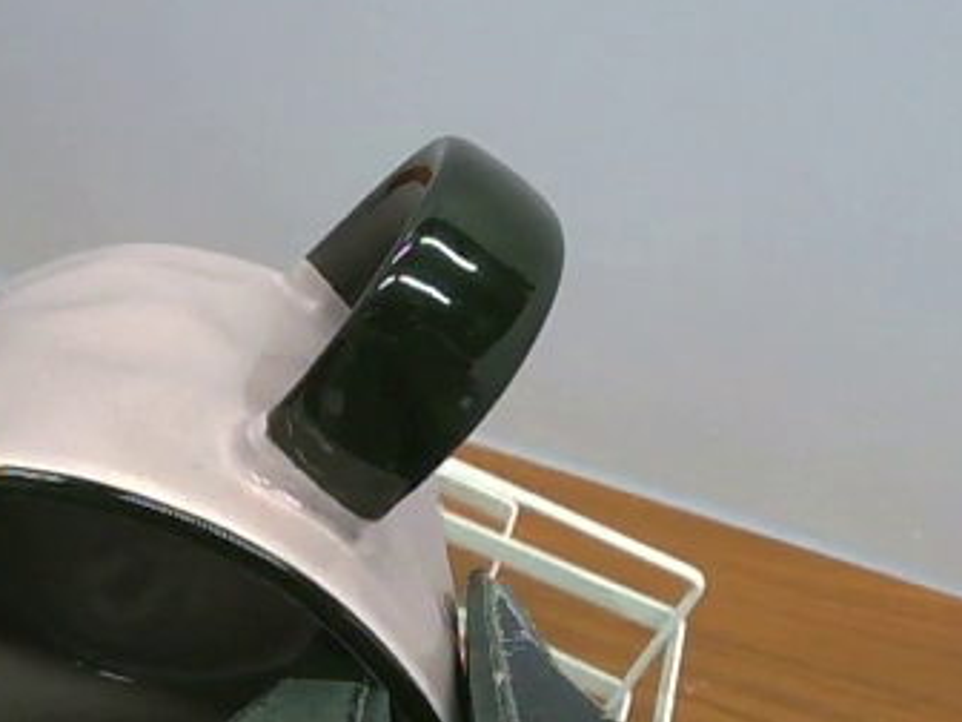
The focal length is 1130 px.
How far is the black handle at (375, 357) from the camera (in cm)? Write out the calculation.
True span ≈ 3.3 cm
Opposite edges: (287, 452), (532, 191)
Apparent span = sqrt((532 - 287)^2 + (452 - 191)^2) = 358 px
Distance from the camera = focal length * true span / apparent span = 1130 * 3.3 / 358 = 10.4 cm
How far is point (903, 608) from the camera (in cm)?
64.6
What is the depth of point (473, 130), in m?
0.52
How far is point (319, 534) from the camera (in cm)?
10.4
